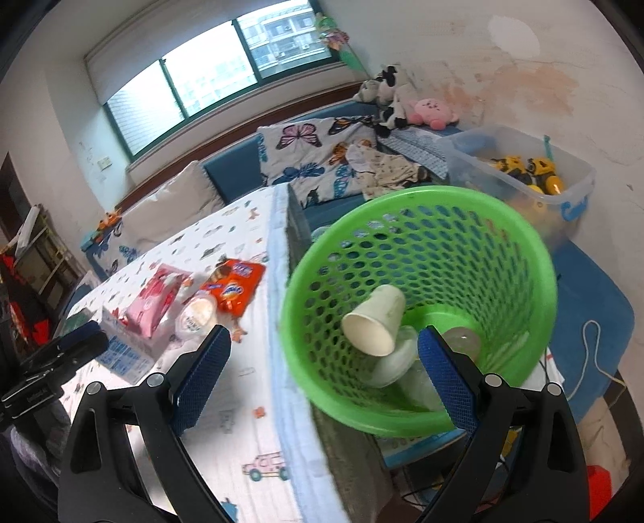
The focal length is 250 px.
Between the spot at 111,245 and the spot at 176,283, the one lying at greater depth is the spot at 111,245.
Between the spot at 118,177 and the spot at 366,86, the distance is 196.0 cm.
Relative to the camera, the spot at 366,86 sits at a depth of 106.4 cm.
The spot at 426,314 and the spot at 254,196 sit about 46.4 cm from each other.
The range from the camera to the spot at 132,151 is 160.3 cm.
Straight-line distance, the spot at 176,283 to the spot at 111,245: 137.7 cm.
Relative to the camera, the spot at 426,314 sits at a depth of 41.9 cm.
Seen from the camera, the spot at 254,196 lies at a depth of 57.6 cm.
